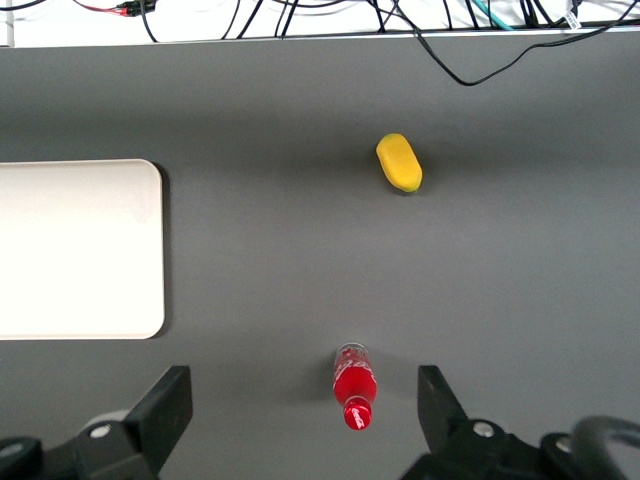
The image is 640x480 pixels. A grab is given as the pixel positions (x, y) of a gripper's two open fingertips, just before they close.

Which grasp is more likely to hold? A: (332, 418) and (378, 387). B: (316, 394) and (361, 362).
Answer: A

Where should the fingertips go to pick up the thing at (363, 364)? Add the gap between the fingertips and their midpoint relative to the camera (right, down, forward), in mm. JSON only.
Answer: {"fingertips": [[333, 401], [379, 396]], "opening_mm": 48, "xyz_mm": [33, 166, 402]}

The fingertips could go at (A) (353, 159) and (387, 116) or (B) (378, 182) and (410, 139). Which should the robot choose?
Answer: B

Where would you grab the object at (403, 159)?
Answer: [[382, 191], [410, 135]]

